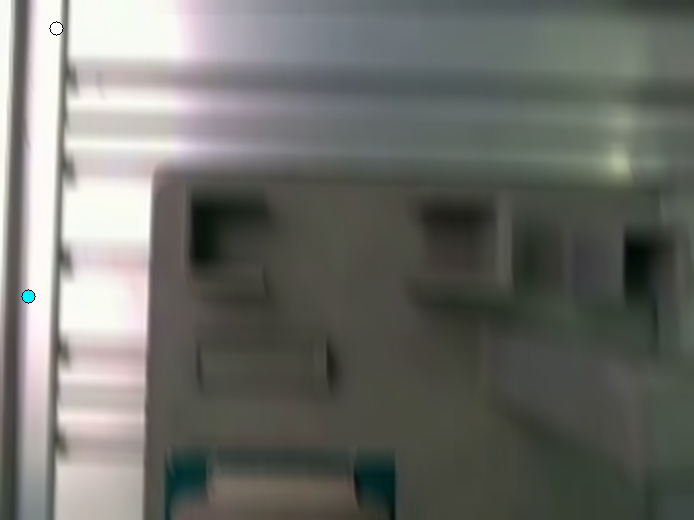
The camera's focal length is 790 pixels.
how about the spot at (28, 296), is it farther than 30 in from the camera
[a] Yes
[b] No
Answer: [b] No
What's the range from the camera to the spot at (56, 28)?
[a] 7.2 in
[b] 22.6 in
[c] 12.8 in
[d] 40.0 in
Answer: [c] 12.8 in
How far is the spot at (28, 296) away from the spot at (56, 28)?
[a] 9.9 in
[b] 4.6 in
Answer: [b] 4.6 in
